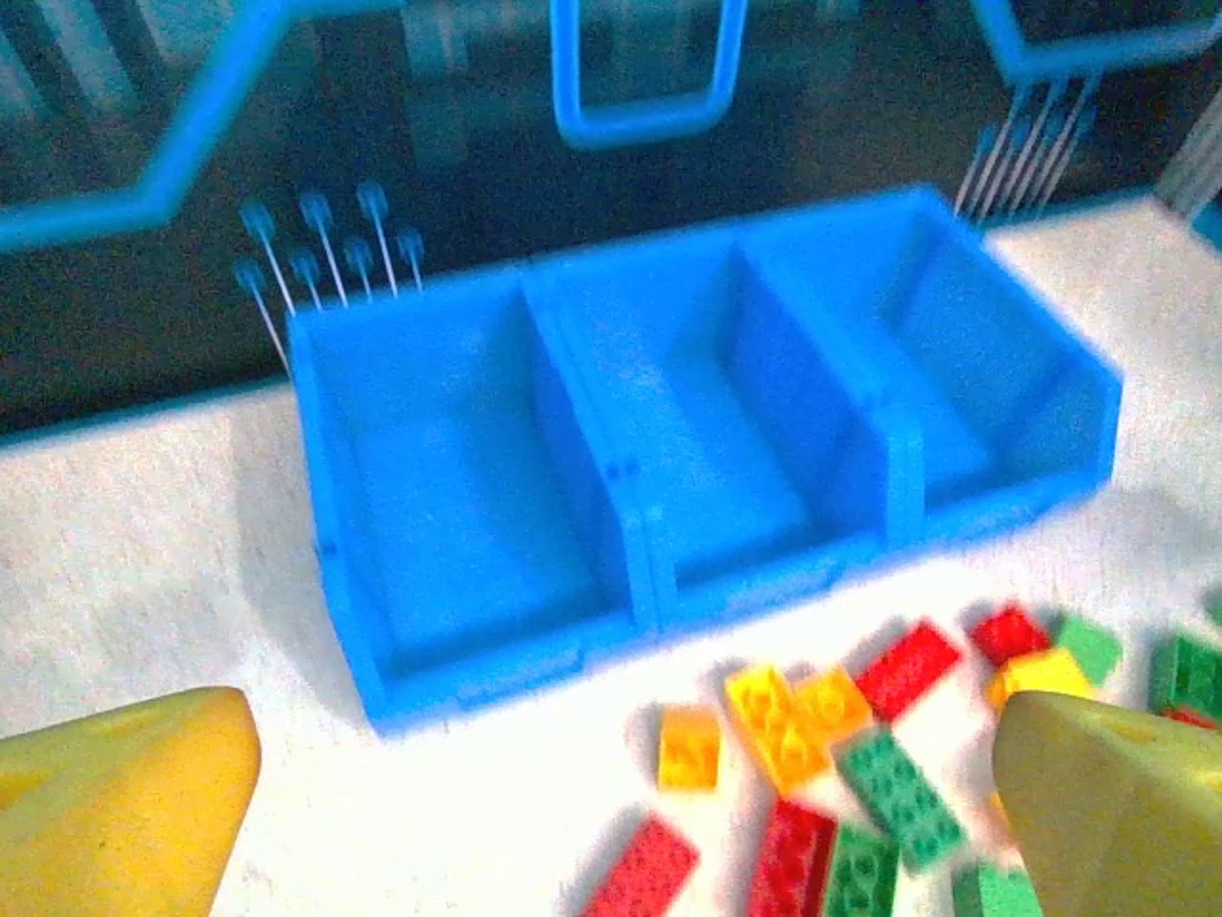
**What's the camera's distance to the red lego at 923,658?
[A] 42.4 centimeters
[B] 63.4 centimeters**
A

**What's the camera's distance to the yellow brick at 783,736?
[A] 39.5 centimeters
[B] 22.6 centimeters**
A

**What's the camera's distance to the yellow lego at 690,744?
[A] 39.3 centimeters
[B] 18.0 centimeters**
A

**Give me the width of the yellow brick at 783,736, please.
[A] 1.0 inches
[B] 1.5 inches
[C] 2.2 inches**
B

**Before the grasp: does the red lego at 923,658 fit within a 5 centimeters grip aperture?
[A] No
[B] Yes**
B

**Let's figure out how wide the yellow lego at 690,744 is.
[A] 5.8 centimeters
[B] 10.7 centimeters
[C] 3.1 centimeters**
C

